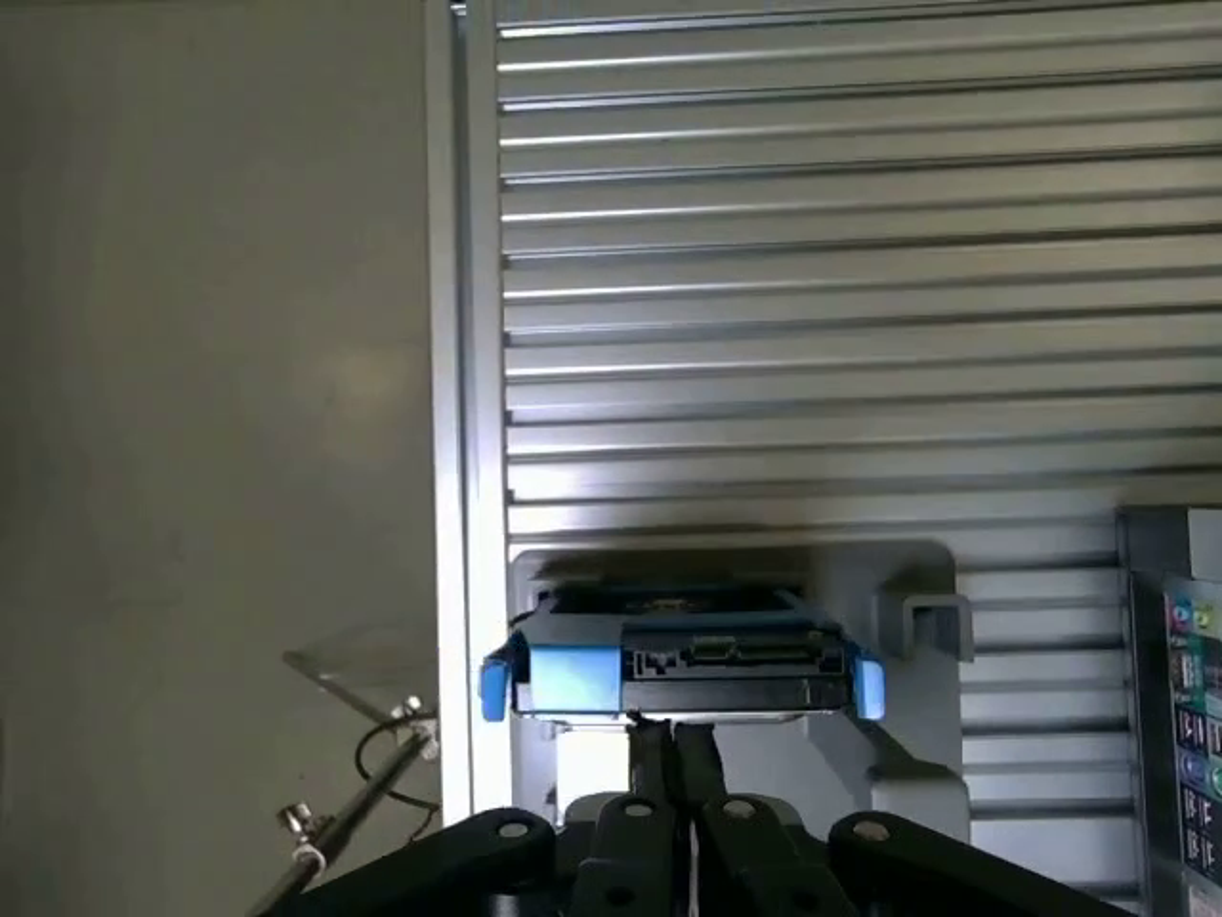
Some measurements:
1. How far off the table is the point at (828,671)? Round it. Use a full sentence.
The point at (828,671) is 16 cm above the table.
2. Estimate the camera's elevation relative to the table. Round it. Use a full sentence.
The camera is 38 cm above the table.
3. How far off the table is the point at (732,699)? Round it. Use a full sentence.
Measured up from the table, the point at (732,699) is at 16 cm.
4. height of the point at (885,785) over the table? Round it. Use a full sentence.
The point at (885,785) is 14 cm above the table.
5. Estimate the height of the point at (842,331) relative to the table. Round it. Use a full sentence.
The point at (842,331) is 0 cm above the table.
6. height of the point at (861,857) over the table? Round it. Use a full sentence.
Relative to the table, the height of the point at (861,857) is 27 cm.
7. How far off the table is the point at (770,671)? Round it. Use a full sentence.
Measured up from the table, the point at (770,671) is at 16 cm.
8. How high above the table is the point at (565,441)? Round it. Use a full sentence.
The point at (565,441) is 0 cm above the table.
